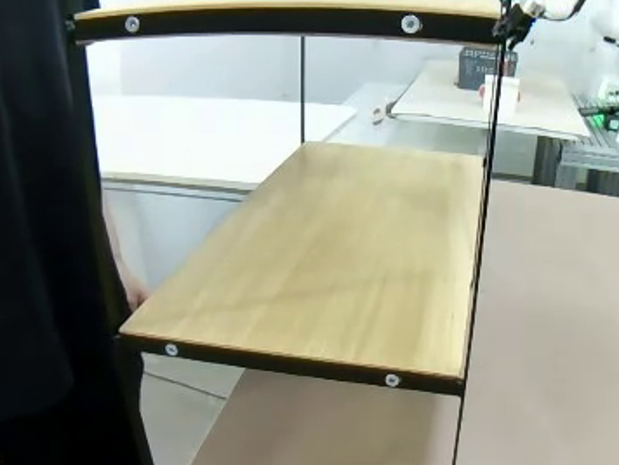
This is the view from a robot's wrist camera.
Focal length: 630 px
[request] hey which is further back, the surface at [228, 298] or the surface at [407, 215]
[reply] The surface at [407, 215]
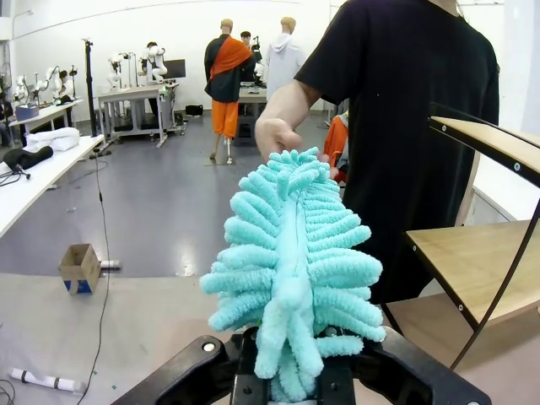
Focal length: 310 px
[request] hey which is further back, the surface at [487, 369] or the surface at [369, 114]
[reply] The surface at [369, 114]
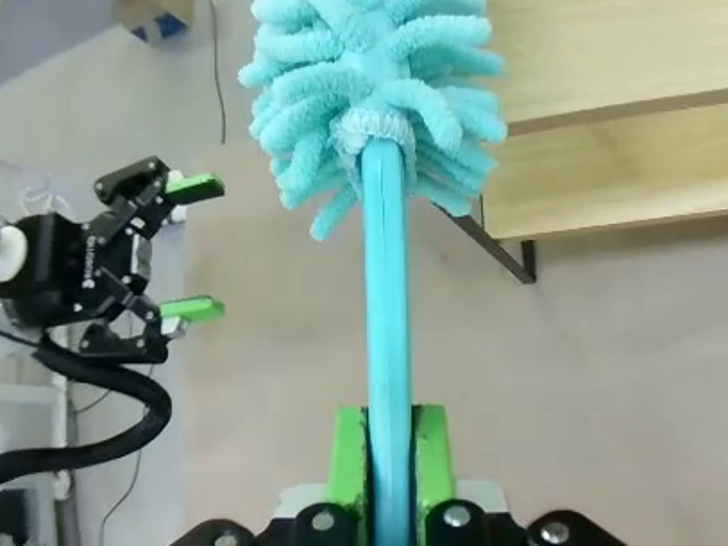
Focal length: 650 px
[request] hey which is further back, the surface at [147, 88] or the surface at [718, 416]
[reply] The surface at [147, 88]
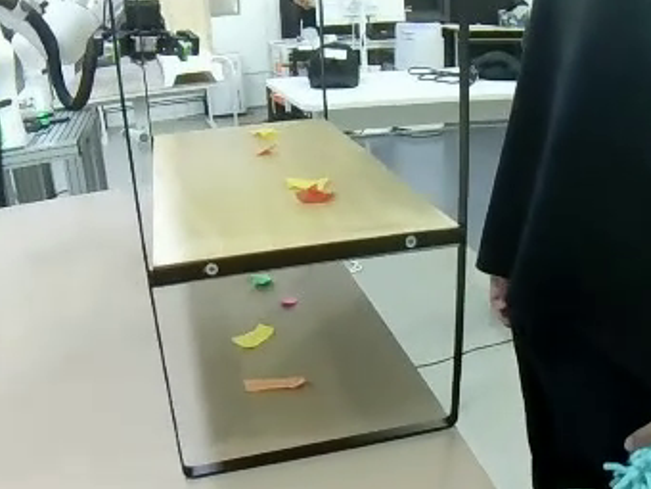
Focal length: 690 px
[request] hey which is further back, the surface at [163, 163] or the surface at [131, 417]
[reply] The surface at [163, 163]
